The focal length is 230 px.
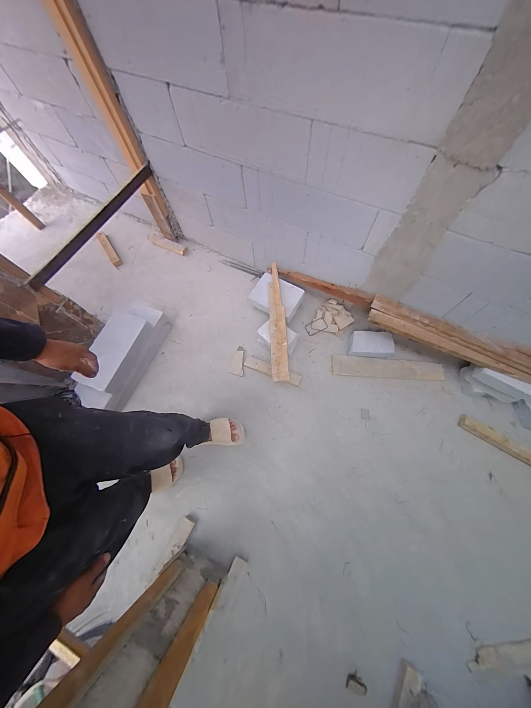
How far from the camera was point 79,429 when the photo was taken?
1.597 ft

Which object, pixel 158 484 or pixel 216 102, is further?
pixel 158 484

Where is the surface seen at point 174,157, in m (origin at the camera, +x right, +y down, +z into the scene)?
(-0.462, -0.992, 1.188)

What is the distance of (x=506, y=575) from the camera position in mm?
1024

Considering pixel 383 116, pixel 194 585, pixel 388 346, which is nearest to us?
pixel 383 116

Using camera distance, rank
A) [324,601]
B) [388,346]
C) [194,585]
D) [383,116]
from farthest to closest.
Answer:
[388,346] > [324,601] > [194,585] > [383,116]

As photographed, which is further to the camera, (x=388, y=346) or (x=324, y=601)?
(x=388, y=346)

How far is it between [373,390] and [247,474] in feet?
2.543

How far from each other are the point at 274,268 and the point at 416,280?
74.8 centimetres

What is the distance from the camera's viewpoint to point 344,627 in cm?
92.2

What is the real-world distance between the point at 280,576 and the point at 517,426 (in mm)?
1296

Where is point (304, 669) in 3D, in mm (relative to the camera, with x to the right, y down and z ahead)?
(154, 1243, 926)

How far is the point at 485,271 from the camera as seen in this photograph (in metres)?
0.849

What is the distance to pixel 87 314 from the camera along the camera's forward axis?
132.7 cm

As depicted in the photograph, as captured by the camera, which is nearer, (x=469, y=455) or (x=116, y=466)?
(x=116, y=466)

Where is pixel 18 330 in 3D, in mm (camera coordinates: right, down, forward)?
(-441, -42, 419)

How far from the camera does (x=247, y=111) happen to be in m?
0.821

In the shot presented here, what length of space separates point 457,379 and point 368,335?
20.75 inches

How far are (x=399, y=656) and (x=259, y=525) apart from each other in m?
0.670

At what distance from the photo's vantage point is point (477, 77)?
526 mm

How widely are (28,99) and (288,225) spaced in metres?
1.861

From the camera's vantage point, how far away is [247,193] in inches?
44.85

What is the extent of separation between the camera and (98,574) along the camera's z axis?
0.501 meters
